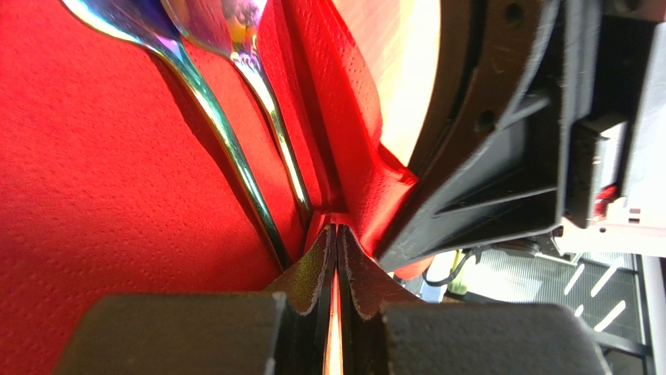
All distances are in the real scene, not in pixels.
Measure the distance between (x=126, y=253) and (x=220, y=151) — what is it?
0.04 meters

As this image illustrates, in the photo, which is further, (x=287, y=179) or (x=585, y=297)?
(x=585, y=297)

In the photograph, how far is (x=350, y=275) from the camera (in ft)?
0.29

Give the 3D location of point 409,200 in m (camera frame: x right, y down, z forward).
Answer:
(0.030, 0.004, 0.143)

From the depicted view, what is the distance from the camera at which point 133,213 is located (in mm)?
76

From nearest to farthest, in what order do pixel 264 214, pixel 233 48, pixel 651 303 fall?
pixel 233 48, pixel 264 214, pixel 651 303

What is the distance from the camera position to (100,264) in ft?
0.23

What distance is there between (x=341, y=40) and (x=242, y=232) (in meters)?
0.07

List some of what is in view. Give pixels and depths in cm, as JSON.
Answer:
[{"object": "red paper napkin", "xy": [102, 171], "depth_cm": 6.9}]

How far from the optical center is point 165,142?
80mm

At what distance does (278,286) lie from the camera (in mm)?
83

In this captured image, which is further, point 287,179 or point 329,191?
point 329,191

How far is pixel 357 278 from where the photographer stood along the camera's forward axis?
0.09 meters

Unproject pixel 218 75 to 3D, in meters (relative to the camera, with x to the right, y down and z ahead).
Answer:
(-0.032, -0.031, 0.090)

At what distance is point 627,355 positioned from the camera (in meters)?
3.29

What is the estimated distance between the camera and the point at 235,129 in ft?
0.33

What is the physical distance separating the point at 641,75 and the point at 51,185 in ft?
0.49
